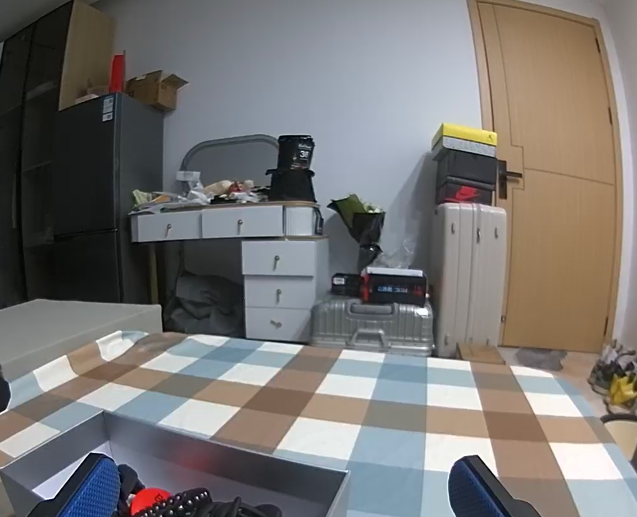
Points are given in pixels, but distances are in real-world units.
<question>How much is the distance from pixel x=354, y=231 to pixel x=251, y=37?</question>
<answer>137.7 centimetres</answer>
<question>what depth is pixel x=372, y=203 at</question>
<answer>211.0 centimetres</answer>
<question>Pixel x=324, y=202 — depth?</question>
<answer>214.5 centimetres</answer>
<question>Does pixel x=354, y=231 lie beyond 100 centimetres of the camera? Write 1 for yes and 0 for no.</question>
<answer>1</answer>
